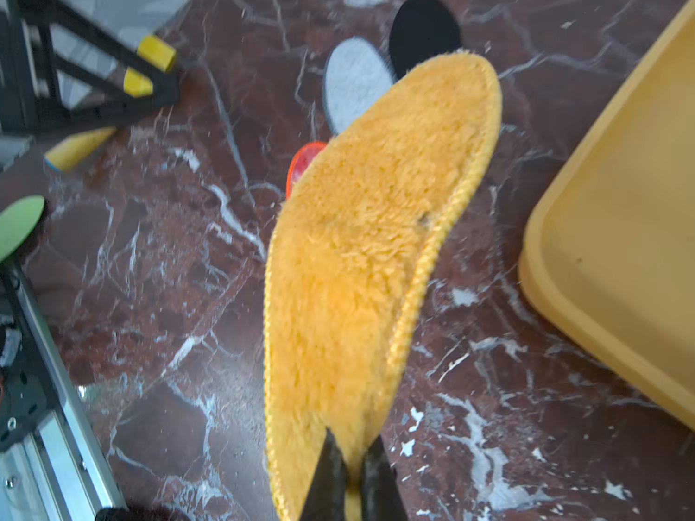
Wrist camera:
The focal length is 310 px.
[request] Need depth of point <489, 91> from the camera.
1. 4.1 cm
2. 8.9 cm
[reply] 2.
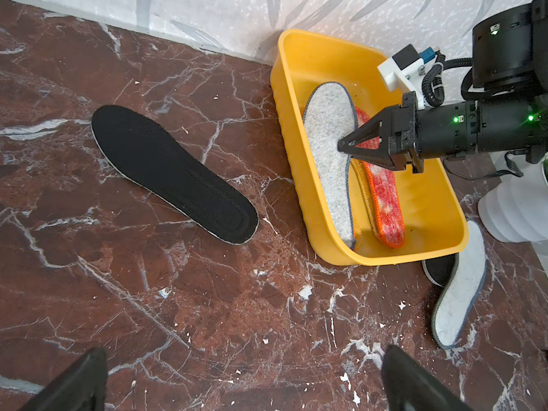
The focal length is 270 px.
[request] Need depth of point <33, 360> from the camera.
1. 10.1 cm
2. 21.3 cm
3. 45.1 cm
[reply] 2.
